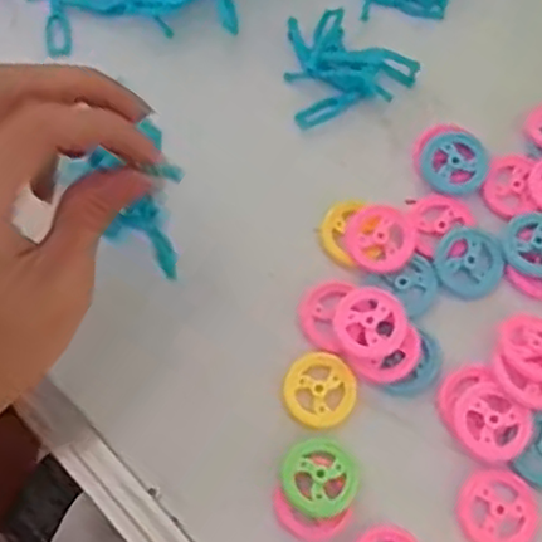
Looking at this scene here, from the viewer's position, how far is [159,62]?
0.41 meters

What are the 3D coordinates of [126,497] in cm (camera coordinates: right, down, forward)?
(-5.6, 8.7, 32.8)

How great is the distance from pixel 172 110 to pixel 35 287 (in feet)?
0.56

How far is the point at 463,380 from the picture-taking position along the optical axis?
1.073 feet

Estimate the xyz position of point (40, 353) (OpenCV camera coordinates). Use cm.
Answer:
(-7.8, 2.8, 28.4)

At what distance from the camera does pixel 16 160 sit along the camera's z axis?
0.867 ft

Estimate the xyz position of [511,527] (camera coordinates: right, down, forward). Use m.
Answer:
(0.090, 0.095, 0.312)

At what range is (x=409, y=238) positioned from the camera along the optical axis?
34.6 centimetres

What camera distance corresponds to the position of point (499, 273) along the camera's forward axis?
34.2 cm

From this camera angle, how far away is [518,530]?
0.31 meters

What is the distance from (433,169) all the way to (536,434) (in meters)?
0.12

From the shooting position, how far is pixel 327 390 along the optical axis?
1.097ft

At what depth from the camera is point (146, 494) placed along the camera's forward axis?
1.080 ft

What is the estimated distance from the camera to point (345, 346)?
0.33 m
